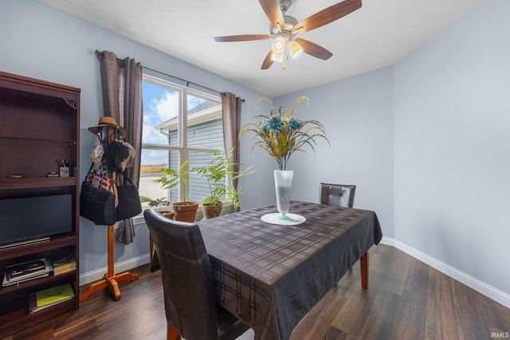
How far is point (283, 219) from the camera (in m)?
1.620
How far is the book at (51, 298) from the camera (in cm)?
166.6
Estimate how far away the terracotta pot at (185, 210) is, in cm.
246.7
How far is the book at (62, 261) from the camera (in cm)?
173.1
